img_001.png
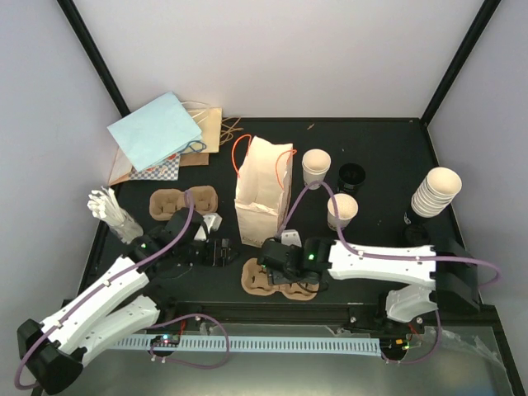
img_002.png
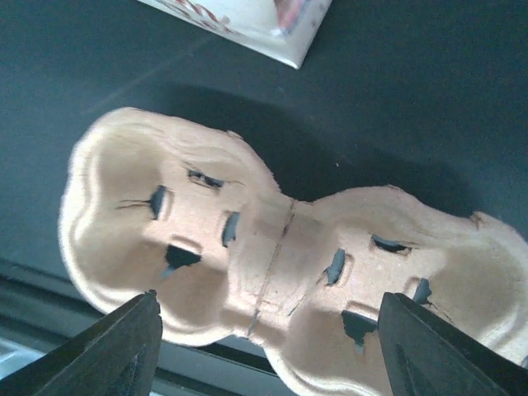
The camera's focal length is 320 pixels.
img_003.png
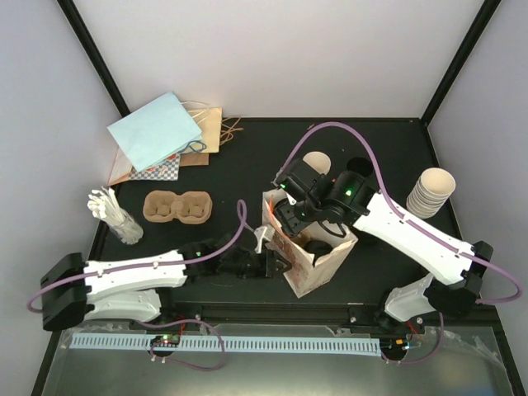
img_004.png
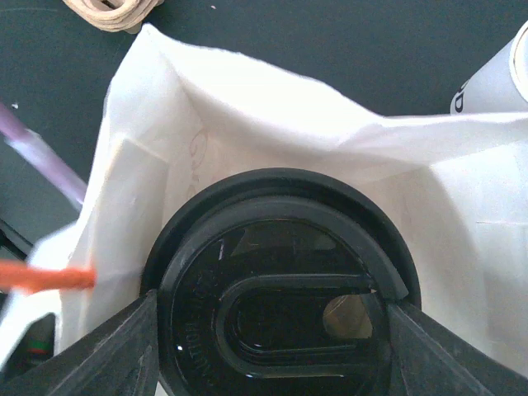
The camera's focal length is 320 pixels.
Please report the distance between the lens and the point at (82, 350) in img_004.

Around 6.2 centimeters.

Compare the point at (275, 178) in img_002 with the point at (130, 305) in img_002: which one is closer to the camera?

Closer: the point at (130, 305) in img_002

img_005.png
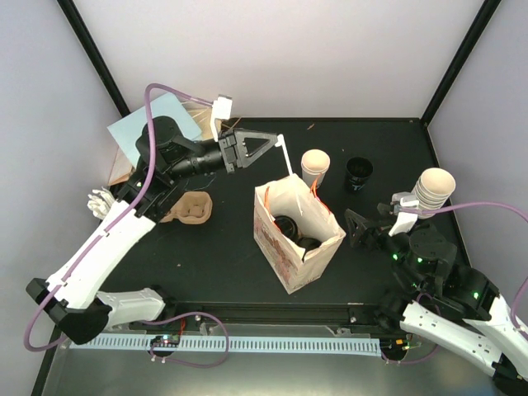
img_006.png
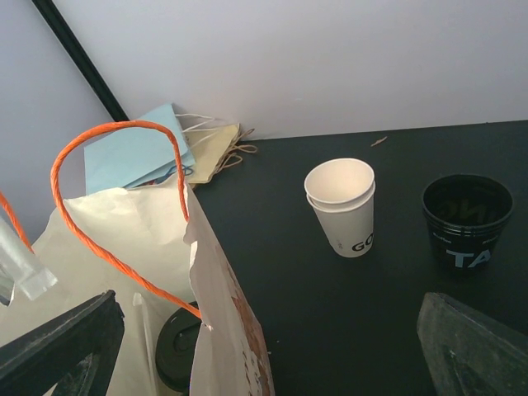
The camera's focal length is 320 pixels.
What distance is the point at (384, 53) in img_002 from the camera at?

The camera is 16.3 centimeters from the point at (384, 53) in img_002.

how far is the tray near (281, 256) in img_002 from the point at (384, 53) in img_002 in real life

It's about 11.4 centimeters.

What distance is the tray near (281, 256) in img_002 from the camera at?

Depth: 14.2 centimeters.

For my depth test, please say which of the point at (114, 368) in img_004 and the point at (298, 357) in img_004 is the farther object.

I'd go with the point at (298, 357) in img_004.

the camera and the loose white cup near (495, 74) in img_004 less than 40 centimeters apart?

yes

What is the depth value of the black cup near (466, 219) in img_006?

The black cup near (466, 219) in img_006 sits about 41.0 centimeters away.

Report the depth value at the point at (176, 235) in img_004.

Estimated at 10.3 centimeters.

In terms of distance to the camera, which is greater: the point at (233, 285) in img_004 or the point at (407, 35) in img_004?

I'd go with the point at (407, 35) in img_004.

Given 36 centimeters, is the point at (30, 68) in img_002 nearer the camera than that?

yes

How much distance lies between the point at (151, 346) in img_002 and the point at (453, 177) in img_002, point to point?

They're about 15.8 centimeters apart.

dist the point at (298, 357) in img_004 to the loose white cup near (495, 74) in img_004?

Estimated: 28.2 centimeters.

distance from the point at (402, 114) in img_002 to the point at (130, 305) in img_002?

roughly 15.1 centimeters

